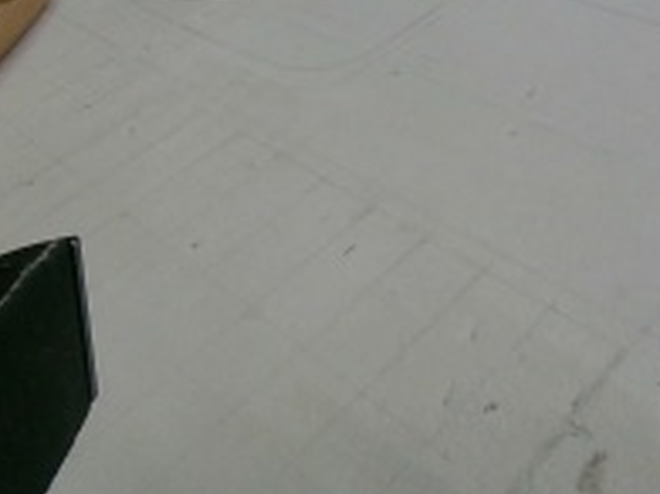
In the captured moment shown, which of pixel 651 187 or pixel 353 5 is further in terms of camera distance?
pixel 353 5

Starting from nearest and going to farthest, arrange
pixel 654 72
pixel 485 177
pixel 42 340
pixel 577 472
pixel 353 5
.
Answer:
pixel 42 340 < pixel 577 472 < pixel 485 177 < pixel 654 72 < pixel 353 5

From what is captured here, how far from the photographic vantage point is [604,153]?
223 mm

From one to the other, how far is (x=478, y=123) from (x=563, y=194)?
0.040 metres

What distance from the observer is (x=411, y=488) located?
0.156 meters

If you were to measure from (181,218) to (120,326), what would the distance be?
0.041 m

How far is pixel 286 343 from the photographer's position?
0.185m

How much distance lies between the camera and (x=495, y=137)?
9.16 inches

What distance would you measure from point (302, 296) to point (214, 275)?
26 millimetres

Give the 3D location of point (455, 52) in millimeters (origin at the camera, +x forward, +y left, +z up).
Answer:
(266, -45, 70)

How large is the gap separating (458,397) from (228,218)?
3.41 inches

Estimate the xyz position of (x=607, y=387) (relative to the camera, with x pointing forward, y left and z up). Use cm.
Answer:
(16.9, -6.3, -3.2)

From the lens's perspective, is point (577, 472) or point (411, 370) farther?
point (411, 370)

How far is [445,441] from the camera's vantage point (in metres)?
0.163

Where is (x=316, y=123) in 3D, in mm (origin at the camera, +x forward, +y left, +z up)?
(244, 5, 41)

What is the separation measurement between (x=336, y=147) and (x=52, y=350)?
0.158 meters

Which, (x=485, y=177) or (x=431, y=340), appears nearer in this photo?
(x=431, y=340)

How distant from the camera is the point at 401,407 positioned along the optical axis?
17.0 centimetres

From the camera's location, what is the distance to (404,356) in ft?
0.587

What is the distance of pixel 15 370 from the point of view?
7.9 cm

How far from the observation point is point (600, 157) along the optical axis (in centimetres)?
22.2

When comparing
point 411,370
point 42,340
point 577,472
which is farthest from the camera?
point 411,370

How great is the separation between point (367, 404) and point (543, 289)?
0.185ft
